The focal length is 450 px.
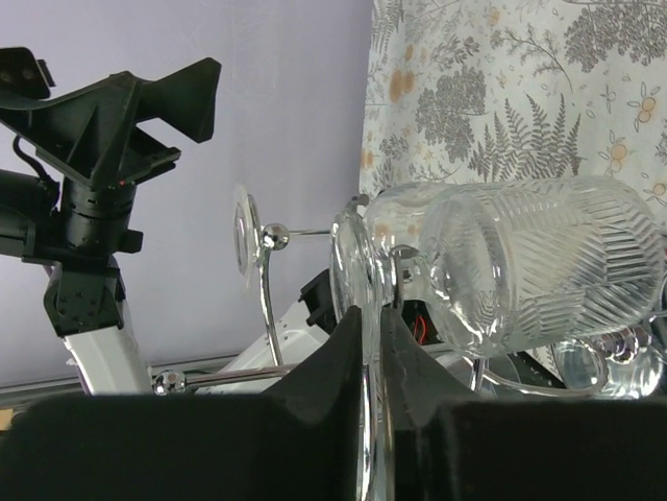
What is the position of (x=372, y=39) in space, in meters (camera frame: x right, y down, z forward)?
(0.065, -0.343, 0.730)

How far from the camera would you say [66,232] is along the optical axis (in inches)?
16.59

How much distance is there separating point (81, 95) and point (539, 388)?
1.421 feet

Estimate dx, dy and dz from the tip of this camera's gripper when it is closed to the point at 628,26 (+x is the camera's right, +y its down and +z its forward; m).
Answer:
(0.195, -0.178, 0.150)

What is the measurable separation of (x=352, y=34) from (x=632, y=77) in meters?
0.559

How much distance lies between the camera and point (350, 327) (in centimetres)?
11.7

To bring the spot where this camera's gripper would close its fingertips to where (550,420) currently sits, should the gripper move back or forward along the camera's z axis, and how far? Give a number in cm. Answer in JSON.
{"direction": "back", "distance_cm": 11.7}

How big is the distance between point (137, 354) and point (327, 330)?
0.213 m

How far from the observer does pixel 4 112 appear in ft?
1.092

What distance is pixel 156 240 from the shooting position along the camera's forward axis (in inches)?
31.40

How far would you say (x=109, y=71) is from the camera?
696mm

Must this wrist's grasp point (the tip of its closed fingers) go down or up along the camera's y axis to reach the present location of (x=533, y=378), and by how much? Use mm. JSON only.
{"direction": "down", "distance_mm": 101}

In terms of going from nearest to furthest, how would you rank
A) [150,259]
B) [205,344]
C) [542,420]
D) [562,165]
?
[542,420] → [562,165] → [150,259] → [205,344]

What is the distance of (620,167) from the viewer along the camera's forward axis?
0.311 meters

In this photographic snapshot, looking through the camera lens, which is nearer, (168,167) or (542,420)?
(542,420)

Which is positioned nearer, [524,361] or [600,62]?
[600,62]

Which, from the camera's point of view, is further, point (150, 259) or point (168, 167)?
point (150, 259)

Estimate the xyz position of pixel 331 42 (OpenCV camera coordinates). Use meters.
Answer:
(-0.001, -0.350, 0.764)

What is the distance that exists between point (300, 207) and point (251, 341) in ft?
0.955

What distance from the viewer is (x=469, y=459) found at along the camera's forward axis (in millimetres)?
30

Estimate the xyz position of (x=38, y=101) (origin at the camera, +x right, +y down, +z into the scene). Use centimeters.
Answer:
(-20.6, -10.4, 33.6)

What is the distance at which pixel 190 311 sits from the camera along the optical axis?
2.816 ft

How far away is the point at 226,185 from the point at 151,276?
0.676 feet

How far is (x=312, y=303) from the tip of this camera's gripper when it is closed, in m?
0.426

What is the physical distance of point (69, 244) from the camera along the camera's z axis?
42.6cm

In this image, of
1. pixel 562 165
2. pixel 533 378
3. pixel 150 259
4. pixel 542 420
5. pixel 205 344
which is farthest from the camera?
pixel 205 344

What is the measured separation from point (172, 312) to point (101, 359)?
373 millimetres
